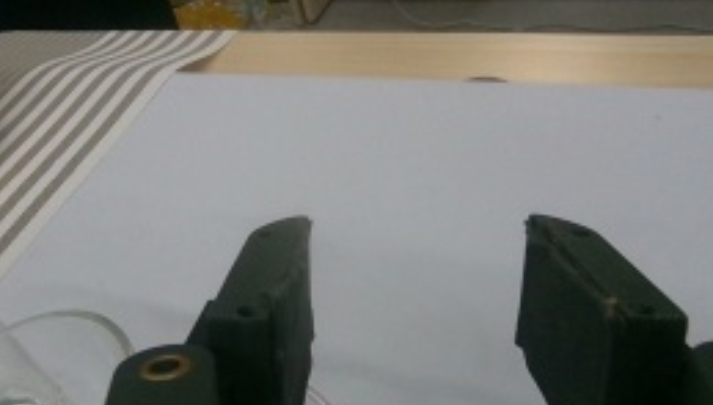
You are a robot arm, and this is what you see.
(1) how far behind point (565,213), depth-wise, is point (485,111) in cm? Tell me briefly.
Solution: The depth of point (485,111) exceeds that of point (565,213) by 6.9 centimeters.
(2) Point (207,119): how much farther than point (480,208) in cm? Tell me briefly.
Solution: With point (480,208) set to zero depth, point (207,119) sits at 10.8 centimeters.
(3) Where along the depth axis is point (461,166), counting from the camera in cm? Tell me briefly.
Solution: Point (461,166) has a depth from the camera of 34.2 centimeters.
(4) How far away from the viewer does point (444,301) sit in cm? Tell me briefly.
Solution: Point (444,301) has a depth from the camera of 27.9 centimeters.
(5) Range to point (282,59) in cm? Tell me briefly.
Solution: Point (282,59) appears at a camera distance of 50.7 centimeters.
